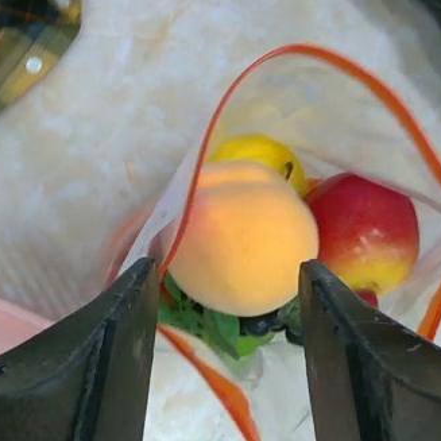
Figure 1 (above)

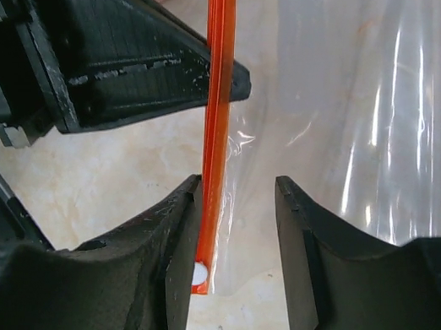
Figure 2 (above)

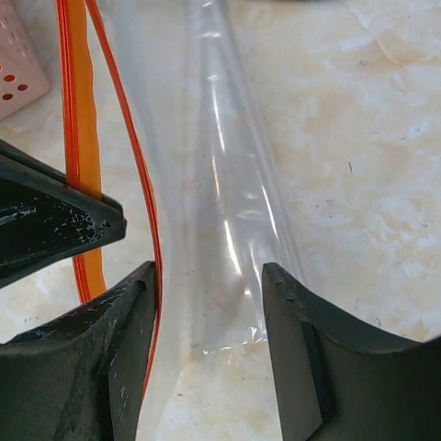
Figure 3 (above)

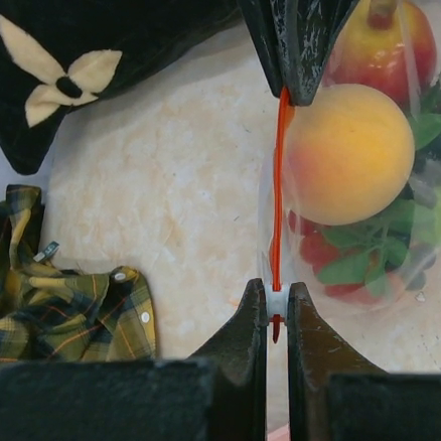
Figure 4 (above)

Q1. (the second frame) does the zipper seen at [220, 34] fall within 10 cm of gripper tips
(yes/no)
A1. yes

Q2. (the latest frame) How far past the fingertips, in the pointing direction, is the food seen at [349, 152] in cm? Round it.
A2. 8 cm

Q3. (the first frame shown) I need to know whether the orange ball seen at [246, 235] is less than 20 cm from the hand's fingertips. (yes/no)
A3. yes

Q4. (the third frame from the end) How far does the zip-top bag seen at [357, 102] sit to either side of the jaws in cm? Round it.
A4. right: 9 cm

